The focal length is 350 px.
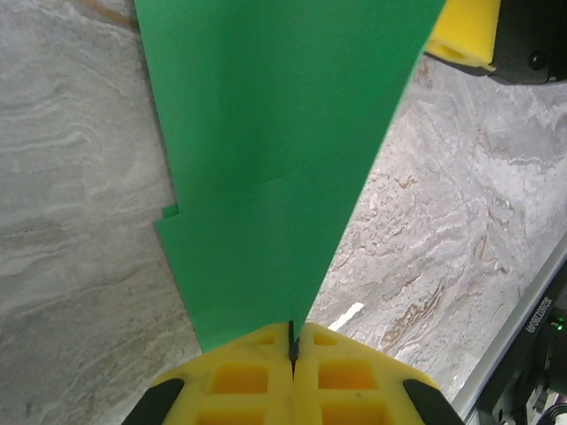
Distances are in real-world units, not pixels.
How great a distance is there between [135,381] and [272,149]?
0.072 meters

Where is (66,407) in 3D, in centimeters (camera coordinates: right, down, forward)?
(-5.2, 4.6, 8.0)

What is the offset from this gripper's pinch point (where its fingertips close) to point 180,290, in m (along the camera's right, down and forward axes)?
(-0.030, -0.014, 0.000)

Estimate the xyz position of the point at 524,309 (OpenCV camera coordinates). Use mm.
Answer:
(186, 76, 270)

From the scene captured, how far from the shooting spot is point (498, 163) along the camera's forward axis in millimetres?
207

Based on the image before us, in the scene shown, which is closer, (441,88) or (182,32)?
(182,32)

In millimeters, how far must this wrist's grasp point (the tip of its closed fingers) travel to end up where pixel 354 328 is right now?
57

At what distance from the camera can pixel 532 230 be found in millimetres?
258

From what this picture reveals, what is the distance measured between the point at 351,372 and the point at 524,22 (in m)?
0.111

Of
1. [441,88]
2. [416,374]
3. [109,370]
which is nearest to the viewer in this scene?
[416,374]

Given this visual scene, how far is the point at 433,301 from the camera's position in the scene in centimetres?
18.0

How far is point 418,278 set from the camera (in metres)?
0.168

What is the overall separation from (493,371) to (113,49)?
0.293 meters

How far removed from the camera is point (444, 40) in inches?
4.08

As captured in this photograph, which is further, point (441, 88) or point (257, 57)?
point (441, 88)

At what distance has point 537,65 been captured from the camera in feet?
0.347

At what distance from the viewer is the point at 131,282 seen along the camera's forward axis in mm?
86

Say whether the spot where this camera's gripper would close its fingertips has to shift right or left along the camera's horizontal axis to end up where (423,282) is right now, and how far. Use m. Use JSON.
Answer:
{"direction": "right", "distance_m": 0.066}

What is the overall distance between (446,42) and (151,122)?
89mm

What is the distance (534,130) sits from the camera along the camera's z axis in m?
0.236

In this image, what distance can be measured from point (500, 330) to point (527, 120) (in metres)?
0.146

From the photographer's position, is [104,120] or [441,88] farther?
[441,88]

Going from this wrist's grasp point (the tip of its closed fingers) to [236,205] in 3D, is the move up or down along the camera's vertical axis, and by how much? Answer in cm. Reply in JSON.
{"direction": "up", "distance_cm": 3.7}

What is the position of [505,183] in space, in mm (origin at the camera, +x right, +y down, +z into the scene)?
(137, -18, 217)

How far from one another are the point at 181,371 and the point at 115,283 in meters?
0.031

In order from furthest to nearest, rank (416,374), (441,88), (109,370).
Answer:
(441,88), (109,370), (416,374)

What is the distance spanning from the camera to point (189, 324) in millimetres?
97
